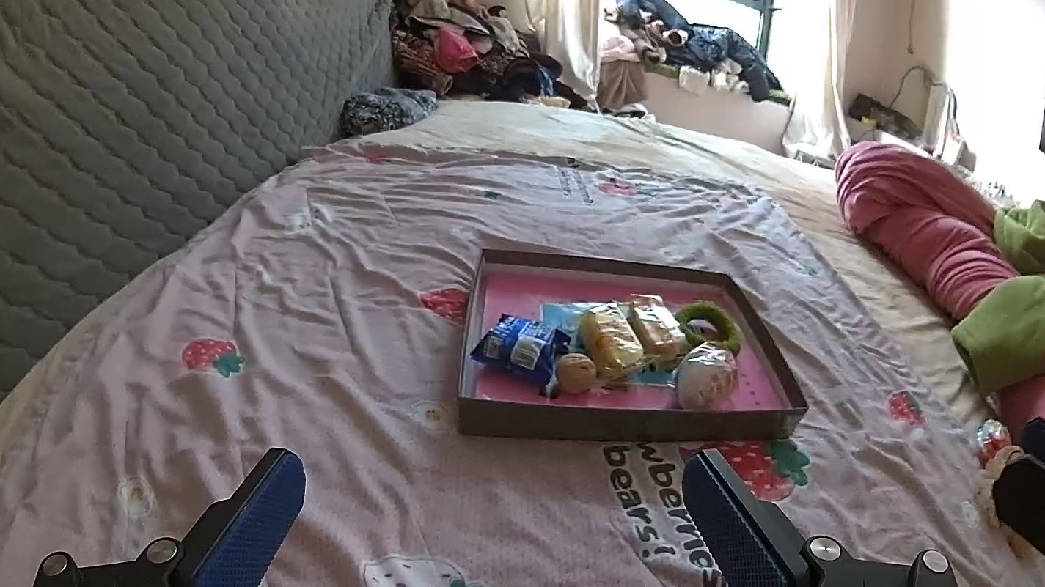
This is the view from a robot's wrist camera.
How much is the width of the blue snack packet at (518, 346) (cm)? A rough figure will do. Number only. 6
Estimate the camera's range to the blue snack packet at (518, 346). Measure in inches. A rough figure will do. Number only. 15
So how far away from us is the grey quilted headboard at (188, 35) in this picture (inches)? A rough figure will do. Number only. 20
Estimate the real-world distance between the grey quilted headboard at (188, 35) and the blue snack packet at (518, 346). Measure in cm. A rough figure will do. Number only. 74
